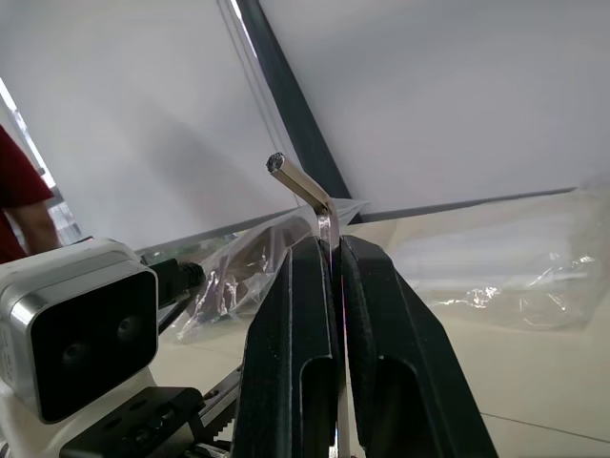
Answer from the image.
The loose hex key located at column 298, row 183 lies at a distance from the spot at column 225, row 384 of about 110 millimetres.
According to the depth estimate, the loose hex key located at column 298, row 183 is 87 millimetres from the camera.
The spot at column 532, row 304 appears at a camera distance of 295 millimetres.
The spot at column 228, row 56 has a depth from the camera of 818 millimetres.
